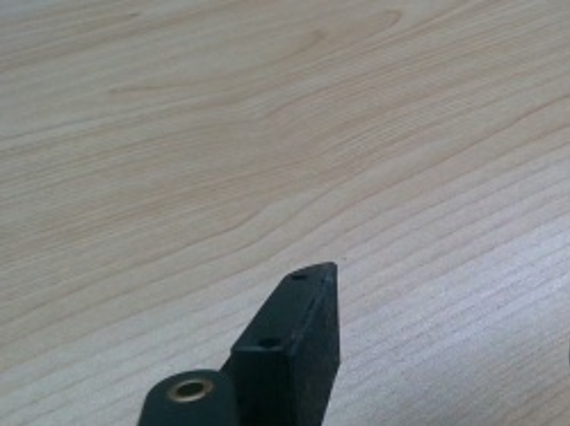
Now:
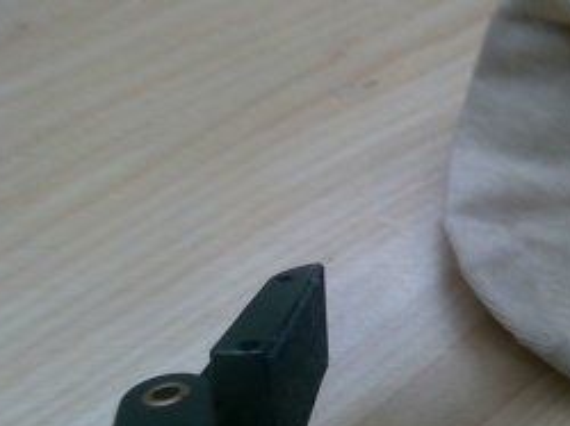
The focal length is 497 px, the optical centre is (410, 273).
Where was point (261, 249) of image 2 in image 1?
[550, 237]
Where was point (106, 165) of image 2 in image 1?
[406, 152]
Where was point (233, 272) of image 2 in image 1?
[530, 252]
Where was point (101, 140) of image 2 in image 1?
[399, 131]
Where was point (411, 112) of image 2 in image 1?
out of view
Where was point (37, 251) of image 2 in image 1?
[362, 214]
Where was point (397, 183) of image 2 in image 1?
out of view
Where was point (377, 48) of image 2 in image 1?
out of view
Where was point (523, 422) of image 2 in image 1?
out of view
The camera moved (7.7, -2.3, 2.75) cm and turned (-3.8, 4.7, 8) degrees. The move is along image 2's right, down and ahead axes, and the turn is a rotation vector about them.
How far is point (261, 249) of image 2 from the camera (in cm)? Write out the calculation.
In image 1: (550, 237)
Lens distortion: small
Corrected for the turn = (550, 237) rotated by (3.8, -4.7, -8) degrees = (499, 189)
Parallax in x = 499 − 261 = 238 px
Pixels from centre = 499 − 410 = 89 px
Depth = (focal length × move right − pixels from centre × move ahead) ÷ parallax = (497 × 7.7 − 89 × 2.75) ÷ 238 = (3826.9 − 244.75) ÷ 238 = 3582.15 ÷ 238 = 15.1 cm
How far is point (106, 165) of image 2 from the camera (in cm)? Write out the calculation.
In image 1: (406, 152)
Lens distortion: small
Corrected for the turn = (406, 152) rotated by (3.8, -4.7, -8) degrees = (345, 120)
Parallax in x = 345 − 106 = 239 px
Pixels from centre = 345 − 410 = -65 px
Depth = (focal length × move right − pixels from centre × move ahead) ÷ parallax = (497 × 7.7 − (-65) × 2.75) ÷ 239 = (3826.9 − (-178.75)) ÷ 239 = 4005.65 ÷ 239 = 16.8 cm
